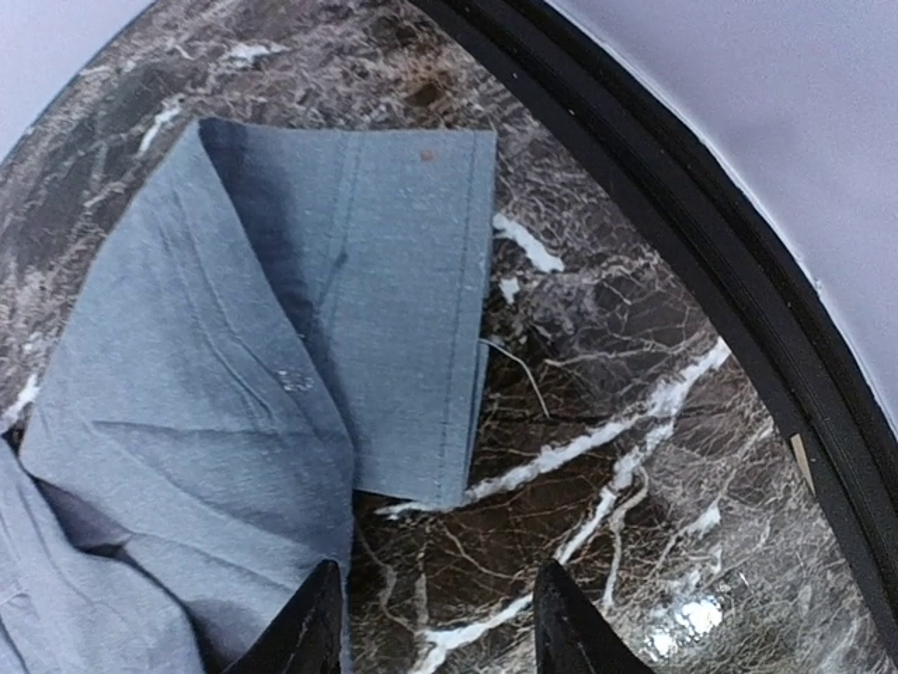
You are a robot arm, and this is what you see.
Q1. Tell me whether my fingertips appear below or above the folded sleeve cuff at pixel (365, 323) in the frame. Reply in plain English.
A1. The fingertips appear below the folded sleeve cuff at pixel (365, 323) in the frame.

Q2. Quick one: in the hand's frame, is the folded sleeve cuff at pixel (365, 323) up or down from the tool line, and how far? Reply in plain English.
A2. The up/down move of the end effector in its own frame that lines it up with the folded sleeve cuff at pixel (365, 323) is 2.9 centimetres up.

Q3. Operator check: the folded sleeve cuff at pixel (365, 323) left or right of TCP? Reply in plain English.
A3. Measured against the claw, the folded sleeve cuff at pixel (365, 323) lies left.

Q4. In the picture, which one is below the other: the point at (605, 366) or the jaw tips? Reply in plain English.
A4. In the picture, the jaw tips are below the point at (605, 366).

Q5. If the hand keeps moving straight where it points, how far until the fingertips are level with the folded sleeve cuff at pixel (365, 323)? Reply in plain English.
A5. Only counting the approach direction, the folded sleeve cuff at pixel (365, 323) is forward of the fingertip plane by 7.0 centimetres.

